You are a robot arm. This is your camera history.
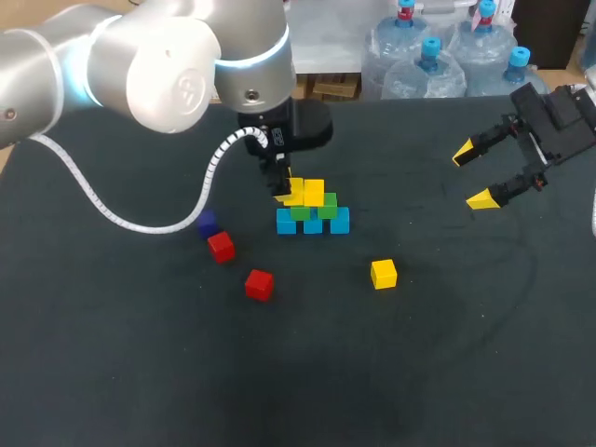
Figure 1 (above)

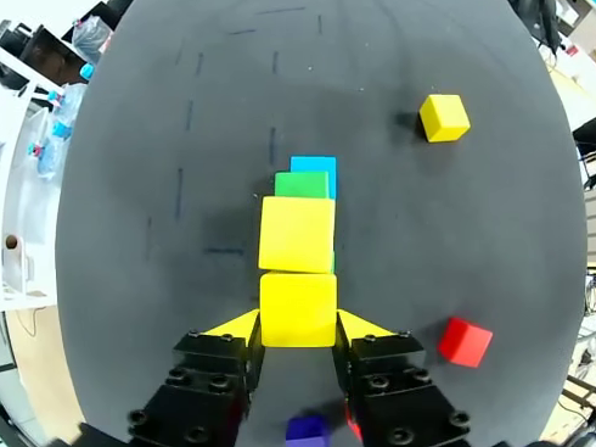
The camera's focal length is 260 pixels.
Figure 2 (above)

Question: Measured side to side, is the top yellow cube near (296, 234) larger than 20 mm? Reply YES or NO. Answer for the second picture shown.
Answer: YES

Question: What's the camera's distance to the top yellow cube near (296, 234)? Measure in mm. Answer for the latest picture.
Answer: 105 mm

